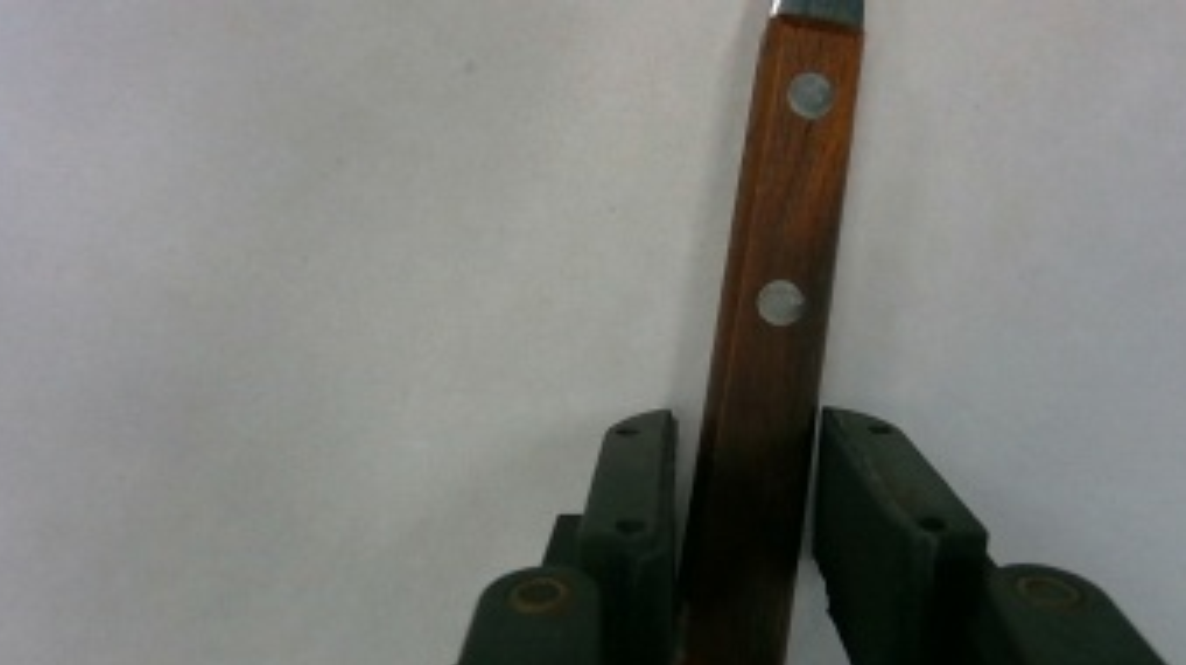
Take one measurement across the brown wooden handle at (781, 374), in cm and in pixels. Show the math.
True size ≈ 1.3 cm
Edges: (710, 366), (821, 380)
Apparent size = √((821 - 710)² + (380 - 366)²) = 112 px
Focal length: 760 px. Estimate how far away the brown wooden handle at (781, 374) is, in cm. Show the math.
Distance from the camera = focal length × true size / apparent size = 760 × 1.3 / 112 = 8.8 cm
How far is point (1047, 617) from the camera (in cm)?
6.2
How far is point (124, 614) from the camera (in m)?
0.108
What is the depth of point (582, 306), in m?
0.107
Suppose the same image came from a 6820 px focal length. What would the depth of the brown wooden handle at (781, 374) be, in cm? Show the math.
Distance from the camera = focal length × true size / apparent size = 6820 × 1.3 / 112 = 79.2 cm
